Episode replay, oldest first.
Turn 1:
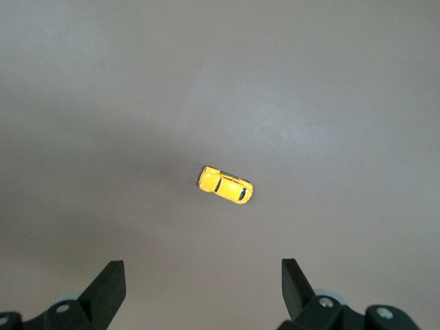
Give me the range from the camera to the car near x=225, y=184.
Approximately 0.487m
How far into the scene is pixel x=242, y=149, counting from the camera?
Approximately 0.523m
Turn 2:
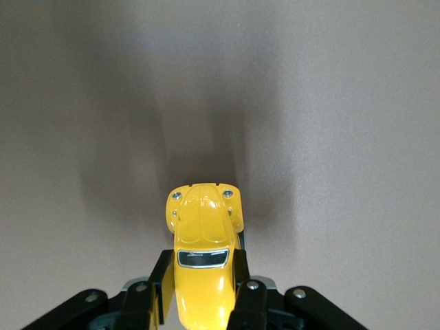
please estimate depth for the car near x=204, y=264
Approximately 0.136m
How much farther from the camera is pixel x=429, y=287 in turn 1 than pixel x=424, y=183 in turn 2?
0.389m
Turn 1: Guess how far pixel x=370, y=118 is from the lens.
Approximately 0.509m
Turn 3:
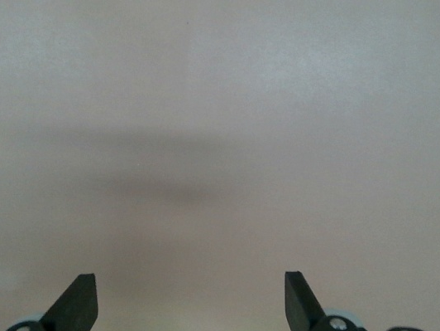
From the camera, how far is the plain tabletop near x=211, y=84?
Approximately 0.578m
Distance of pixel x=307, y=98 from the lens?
Approximately 0.571m
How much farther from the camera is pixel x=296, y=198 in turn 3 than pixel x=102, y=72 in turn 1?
0.106m
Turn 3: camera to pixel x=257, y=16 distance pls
Approximately 0.547m
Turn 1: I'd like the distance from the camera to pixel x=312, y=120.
Approximately 0.512m
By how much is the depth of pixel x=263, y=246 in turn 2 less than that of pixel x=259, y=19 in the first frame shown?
0.311m
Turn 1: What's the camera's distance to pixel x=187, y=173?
Approximately 0.531m
